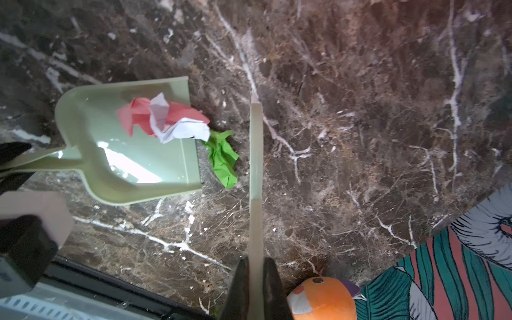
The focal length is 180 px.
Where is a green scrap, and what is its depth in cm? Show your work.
Position in the image: (223, 158)
Opposite edges: (214, 130), (236, 183)
Span in the image = sqrt((236 - 214)^2 + (183 - 130)^2) = 57 px
Real span ≈ 7.3 cm
Distance from the camera = focal length * real span / span in the image = 180 * 7.3 / 57 = 23.1 cm
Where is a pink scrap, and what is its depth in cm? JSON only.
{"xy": [135, 117], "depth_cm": 18.5}
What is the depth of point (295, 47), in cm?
20.5
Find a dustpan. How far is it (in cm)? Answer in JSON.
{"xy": [124, 166], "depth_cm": 22.3}
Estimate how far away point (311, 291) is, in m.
0.331
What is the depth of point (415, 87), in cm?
25.1
